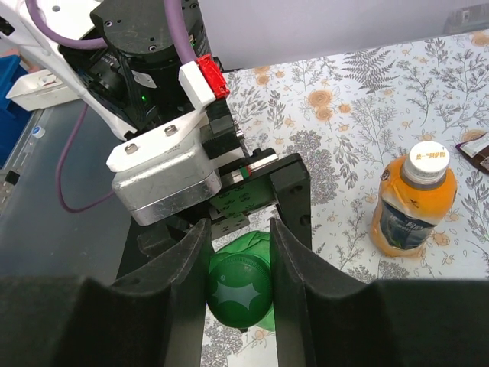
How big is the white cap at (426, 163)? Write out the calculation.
True size ≈ 3.6 cm
Opposite edges: (417, 183), (437, 142)
Size in pixels = √((437 − 417)² + (183 − 142)²) = 46 px
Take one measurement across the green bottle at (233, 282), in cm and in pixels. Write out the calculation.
True size ≈ 2.5 cm
Opposite edges: (207, 284), (271, 280)
Size in pixels = √((271 − 207)² + (284 − 280)²) = 64 px
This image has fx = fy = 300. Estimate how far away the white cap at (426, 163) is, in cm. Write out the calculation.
Depth = focal length × true size ÷ size in pixels = 300 × 3.6 ÷ 46 = 23.5 cm
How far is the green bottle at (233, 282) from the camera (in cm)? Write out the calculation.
Depth = focal length × true size ÷ size in pixels = 300 × 2.5 ÷ 64 = 11.7 cm
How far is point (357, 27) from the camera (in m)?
0.629
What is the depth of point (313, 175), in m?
0.507
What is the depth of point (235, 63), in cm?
74.1
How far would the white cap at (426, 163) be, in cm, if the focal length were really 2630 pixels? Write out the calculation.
Depth = focal length × true size ÷ size in pixels = 2630 × 3.6 ÷ 46 = 205.8 cm
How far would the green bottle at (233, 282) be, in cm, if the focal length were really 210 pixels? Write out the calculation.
Depth = focal length × true size ÷ size in pixels = 210 × 2.5 ÷ 64 = 8.2 cm
